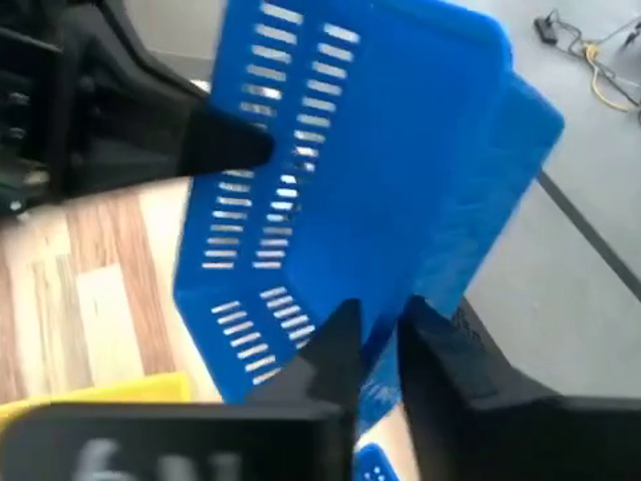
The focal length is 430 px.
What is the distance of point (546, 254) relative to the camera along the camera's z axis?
159.6 cm

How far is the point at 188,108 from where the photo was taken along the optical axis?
0.521 ft

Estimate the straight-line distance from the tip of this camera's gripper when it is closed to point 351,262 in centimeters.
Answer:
7.8

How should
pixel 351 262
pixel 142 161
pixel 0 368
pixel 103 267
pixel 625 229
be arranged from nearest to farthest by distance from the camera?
pixel 142 161 < pixel 351 262 < pixel 0 368 < pixel 103 267 < pixel 625 229

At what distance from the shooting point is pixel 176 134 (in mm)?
162

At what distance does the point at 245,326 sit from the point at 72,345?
31.5cm

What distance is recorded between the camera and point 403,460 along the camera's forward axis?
0.404 meters

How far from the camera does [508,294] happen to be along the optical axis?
1.470 m

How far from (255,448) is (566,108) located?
254.7cm

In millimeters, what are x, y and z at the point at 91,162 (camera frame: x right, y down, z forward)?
(-81, -28, 154)

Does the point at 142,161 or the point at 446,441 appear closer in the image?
the point at 446,441

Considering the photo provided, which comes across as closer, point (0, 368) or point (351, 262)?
point (351, 262)

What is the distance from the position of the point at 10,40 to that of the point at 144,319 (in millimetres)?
371

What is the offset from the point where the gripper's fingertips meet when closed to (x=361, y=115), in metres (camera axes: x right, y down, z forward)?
(0.003, -0.069, 0.063)

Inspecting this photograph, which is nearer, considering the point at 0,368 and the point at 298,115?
the point at 298,115

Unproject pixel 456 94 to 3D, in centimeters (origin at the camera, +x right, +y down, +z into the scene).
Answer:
(4.4, -4.7, 13.7)

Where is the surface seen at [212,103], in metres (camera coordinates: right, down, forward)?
(-0.042, -0.054, 0.170)

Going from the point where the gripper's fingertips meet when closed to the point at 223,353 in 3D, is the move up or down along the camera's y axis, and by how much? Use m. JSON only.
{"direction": "down", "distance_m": 0.030}

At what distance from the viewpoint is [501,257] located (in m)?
1.563

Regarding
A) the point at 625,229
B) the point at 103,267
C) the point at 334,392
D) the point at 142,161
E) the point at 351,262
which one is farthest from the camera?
the point at 625,229

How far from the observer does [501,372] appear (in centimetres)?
6.7

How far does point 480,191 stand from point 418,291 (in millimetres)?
27

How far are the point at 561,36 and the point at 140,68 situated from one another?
3.076 m

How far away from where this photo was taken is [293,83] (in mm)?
175

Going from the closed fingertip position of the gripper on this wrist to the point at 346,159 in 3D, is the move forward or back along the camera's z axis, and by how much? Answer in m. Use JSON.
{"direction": "forward", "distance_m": 0.073}

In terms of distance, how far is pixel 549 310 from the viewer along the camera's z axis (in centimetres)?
145.3
